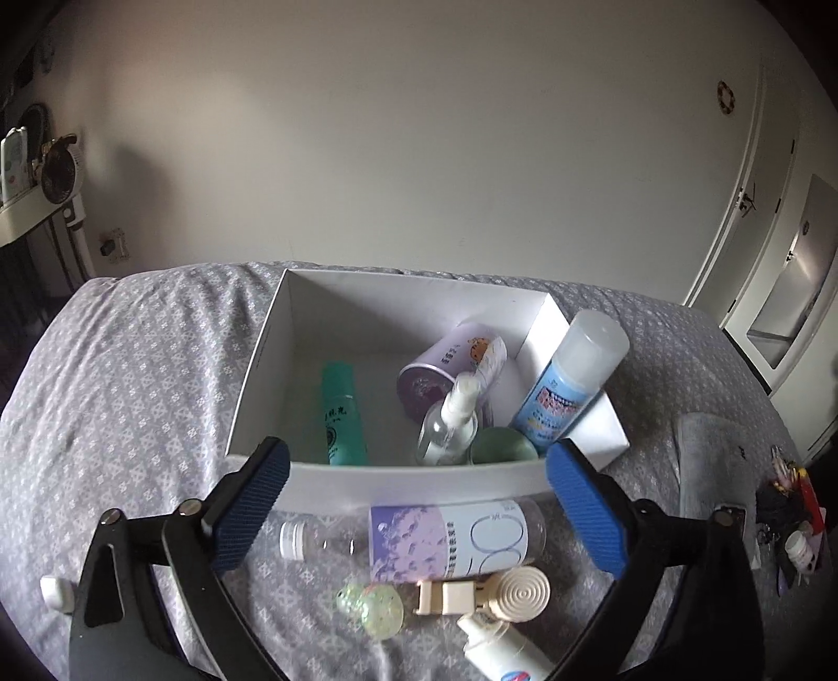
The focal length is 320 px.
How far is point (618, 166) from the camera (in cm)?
90.1
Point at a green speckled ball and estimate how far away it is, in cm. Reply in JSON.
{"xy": [374, 608], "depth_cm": 17.6}
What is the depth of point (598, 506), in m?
0.073
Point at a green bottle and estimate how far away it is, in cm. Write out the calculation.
Location: (340, 414)
Opposite edges: (324, 416), (359, 412)
Apparent span = sqrt((359 - 324)**2 + (416 - 412)**2) = 35 px
Real span ~ 3.4 cm
Depth = focal length * real span / apparent span = 320 * 3.4 / 35 = 31.1 cm
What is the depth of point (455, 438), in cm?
24.0
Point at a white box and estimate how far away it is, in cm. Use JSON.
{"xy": [261, 361], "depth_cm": 23.8}
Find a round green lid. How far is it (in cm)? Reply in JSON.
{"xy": [503, 446], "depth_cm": 27.9}
